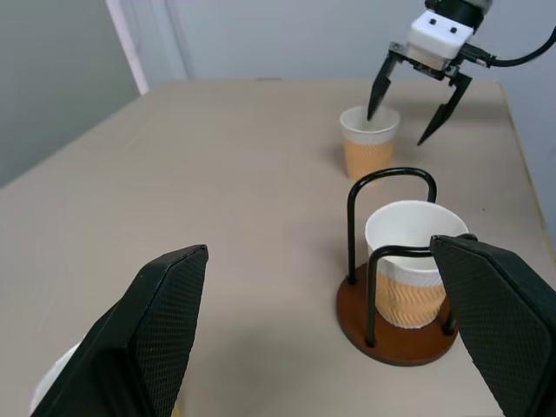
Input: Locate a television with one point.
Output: not in frame
